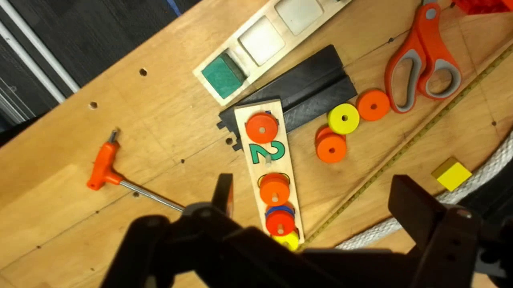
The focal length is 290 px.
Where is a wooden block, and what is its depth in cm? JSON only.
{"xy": [275, 149], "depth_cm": 35.1}
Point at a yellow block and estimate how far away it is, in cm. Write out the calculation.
Pixel: (451, 174)
Edges: (441, 183), (461, 164)
Apparent size = sqrt((461 - 441)**2 + (183 - 164)**2) = 28 px
Physical size ~ 3.2 cm
Depth = focal length * physical size / apparent size = 290 * 3.2 / 28 = 33.1 cm
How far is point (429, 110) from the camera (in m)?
0.352
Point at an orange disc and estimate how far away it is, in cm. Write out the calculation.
Pixel: (262, 123)
Edges: (245, 128), (277, 128)
Apparent size = 277 - 245 = 32 px
Physical size ~ 3.6 cm
Depth = focal length * physical size / apparent size = 290 * 3.6 / 32 = 32.6 cm
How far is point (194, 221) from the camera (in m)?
0.111
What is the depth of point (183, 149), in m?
0.384
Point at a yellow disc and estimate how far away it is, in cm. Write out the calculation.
Pixel: (342, 116)
Edges: (331, 129), (356, 110)
Apparent size = sqrt((356 - 331)**2 + (129 - 110)**2) = 31 px
Physical size ~ 3.6 cm
Depth = focal length * physical size / apparent size = 290 * 3.6 / 31 = 33.7 cm
